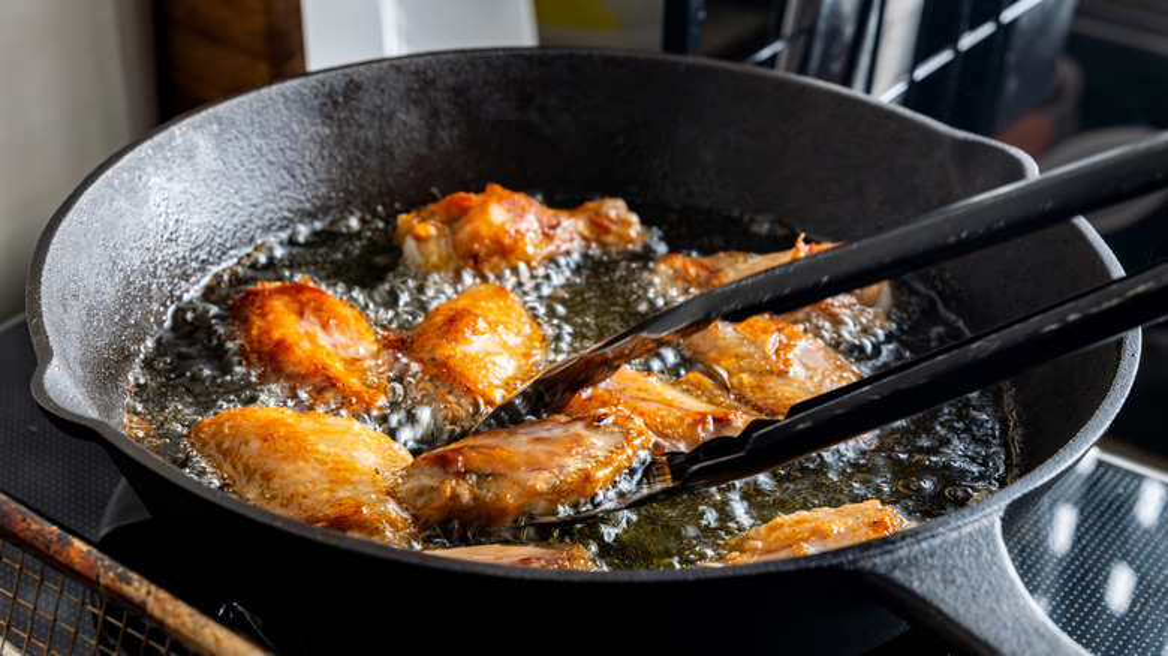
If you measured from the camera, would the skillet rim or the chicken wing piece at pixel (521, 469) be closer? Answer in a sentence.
The skillet rim is closest.
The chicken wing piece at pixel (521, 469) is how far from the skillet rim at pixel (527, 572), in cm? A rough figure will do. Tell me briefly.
Around 9 cm.
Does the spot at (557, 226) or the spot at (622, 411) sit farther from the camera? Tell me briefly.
Looks like the spot at (557, 226).
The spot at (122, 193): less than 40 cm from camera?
No.
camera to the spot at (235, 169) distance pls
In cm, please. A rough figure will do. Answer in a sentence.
That's 64 cm.
